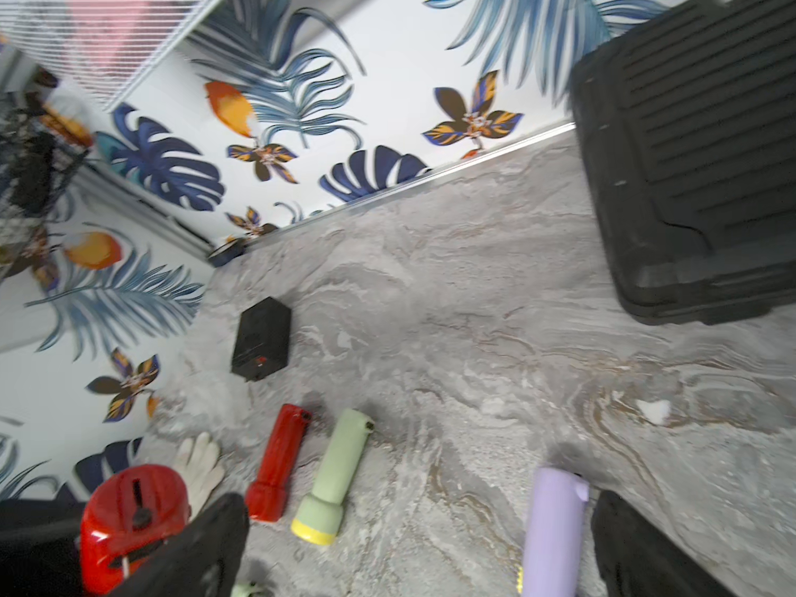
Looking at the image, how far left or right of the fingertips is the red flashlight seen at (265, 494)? Left by 178 mm
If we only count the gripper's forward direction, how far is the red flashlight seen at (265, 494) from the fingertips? 209 mm
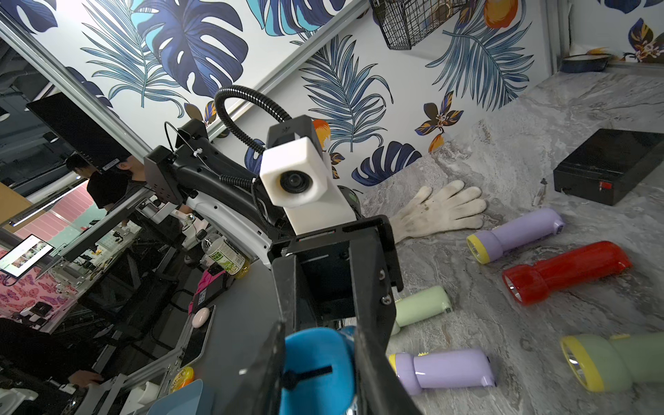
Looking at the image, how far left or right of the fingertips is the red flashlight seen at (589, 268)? Right by 326 mm
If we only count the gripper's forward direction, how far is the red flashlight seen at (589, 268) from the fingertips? 161 mm
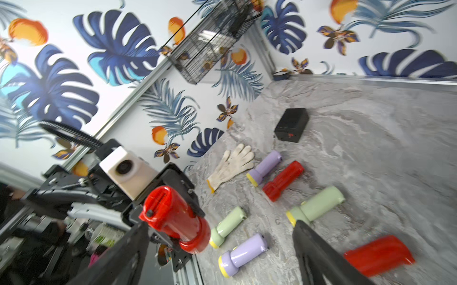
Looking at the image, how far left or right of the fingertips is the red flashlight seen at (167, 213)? Left by 51 mm
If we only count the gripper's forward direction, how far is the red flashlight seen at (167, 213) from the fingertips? 42 mm
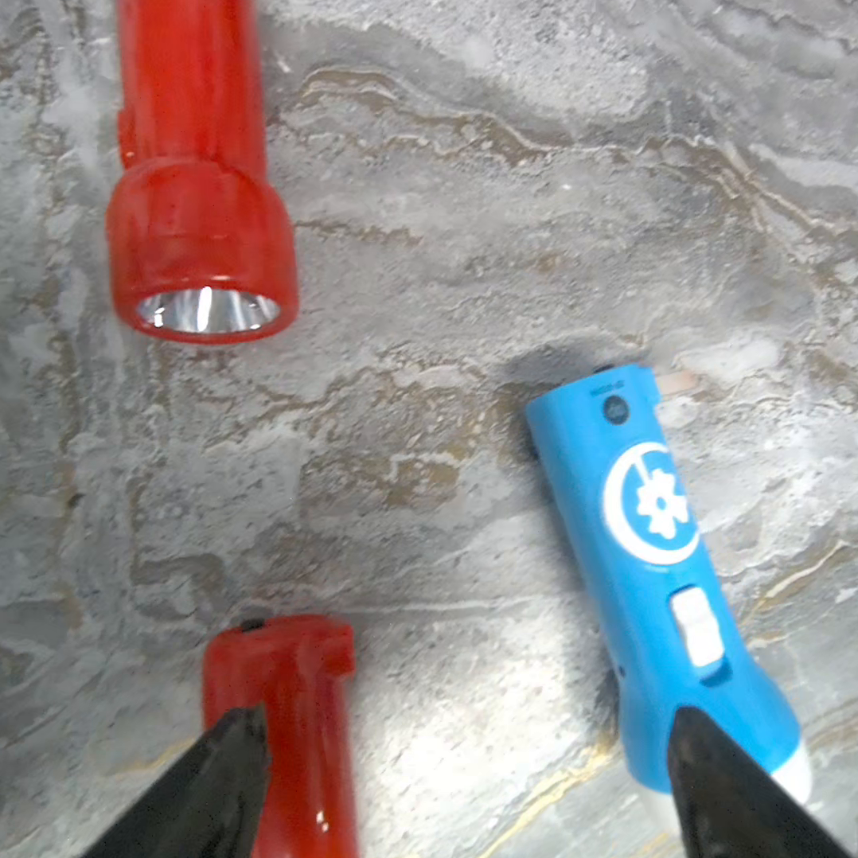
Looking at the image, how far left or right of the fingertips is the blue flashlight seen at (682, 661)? Right by 56 mm
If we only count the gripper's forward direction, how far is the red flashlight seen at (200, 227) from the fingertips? 72 mm
